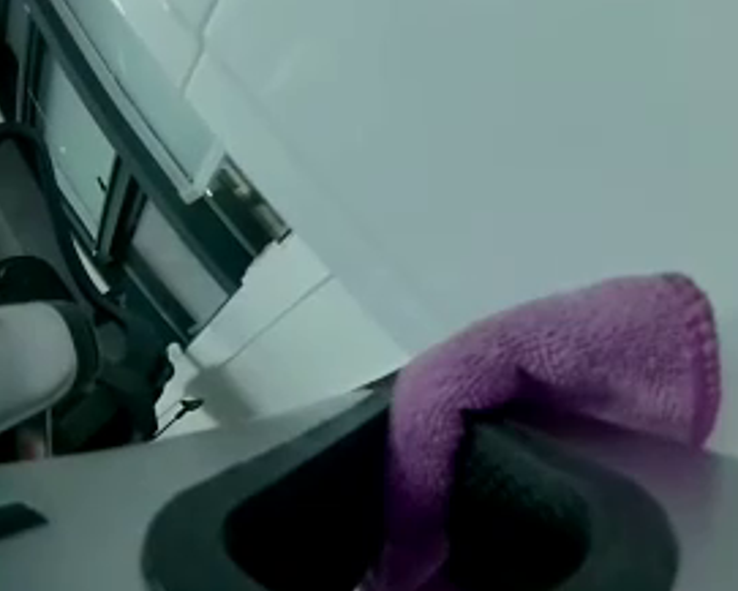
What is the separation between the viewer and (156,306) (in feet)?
6.348

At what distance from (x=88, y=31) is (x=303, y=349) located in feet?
4.489

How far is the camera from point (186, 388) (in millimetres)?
1207

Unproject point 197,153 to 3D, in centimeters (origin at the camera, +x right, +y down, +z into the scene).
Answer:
(-53.0, -40.3, 117.2)

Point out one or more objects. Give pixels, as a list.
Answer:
- cloth (578, 358)

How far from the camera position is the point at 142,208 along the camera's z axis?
164.0 centimetres

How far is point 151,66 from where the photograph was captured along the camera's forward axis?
42.20 inches

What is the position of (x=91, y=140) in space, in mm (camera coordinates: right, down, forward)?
(-1117, -542, 1425)

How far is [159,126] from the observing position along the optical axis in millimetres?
1199

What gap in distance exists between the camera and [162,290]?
6.334ft

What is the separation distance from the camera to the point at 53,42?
112.5cm

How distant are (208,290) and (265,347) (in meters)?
0.964

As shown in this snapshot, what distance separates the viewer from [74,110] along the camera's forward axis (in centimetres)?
140.2

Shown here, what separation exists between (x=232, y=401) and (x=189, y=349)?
0.189 meters
